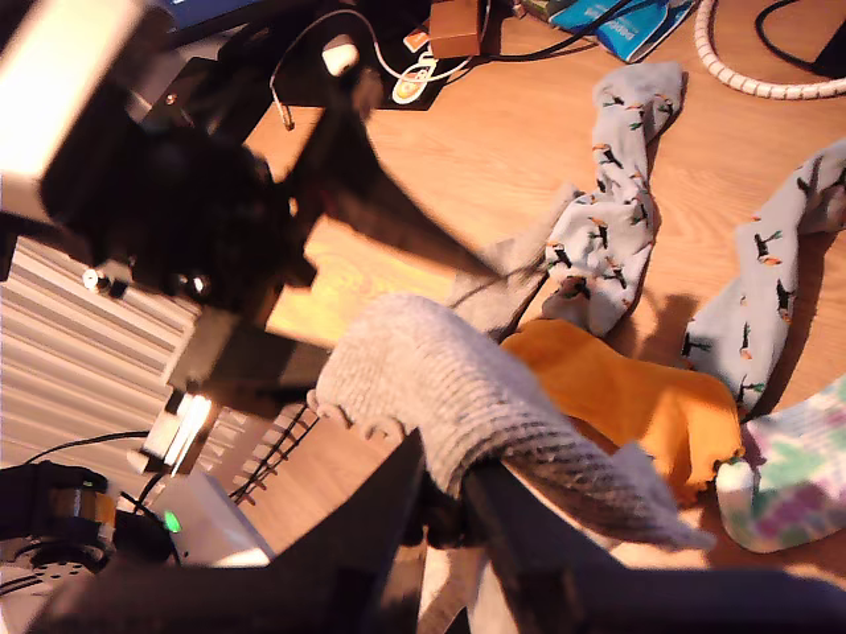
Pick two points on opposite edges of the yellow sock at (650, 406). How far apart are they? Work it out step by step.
Real size ≈ 16.6 cm
Edge pixels: (533, 323), (726, 460)
Size in the image = √((726 − 533)² + (460 − 323)²) = 237 px
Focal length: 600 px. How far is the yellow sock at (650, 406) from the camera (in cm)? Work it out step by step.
Depth = focal length × real size / size in the image = 600 × 16.6 / 237 = 42.0 cm
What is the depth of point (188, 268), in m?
0.212
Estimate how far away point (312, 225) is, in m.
0.237
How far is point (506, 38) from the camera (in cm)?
68.5
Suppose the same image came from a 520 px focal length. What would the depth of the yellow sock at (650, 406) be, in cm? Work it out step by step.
Depth = focal length × real size / size in the image = 520 × 16.6 / 237 = 36.4 cm
